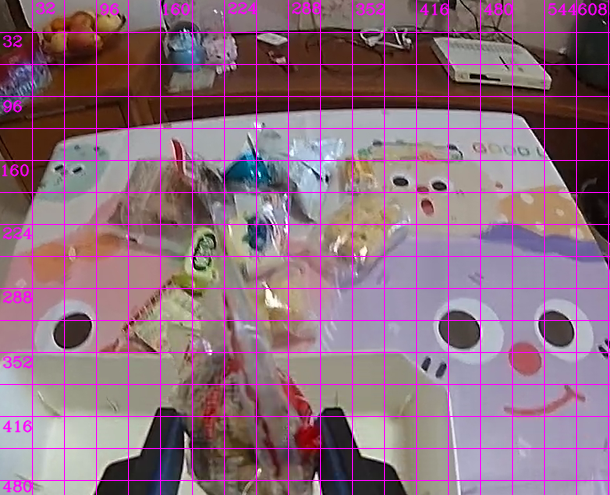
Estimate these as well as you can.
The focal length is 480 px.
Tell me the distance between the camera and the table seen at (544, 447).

13.0 in

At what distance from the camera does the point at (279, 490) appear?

4.3 in

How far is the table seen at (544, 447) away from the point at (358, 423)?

6.3 in

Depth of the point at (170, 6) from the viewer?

55.4 in

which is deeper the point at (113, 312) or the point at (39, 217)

The point at (39, 217)

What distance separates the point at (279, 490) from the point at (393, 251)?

14.6 in

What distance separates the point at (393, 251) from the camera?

18.3 in

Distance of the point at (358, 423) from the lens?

13.8 in

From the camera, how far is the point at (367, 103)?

49.3 in

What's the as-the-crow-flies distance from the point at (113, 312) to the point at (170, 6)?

52.8 in

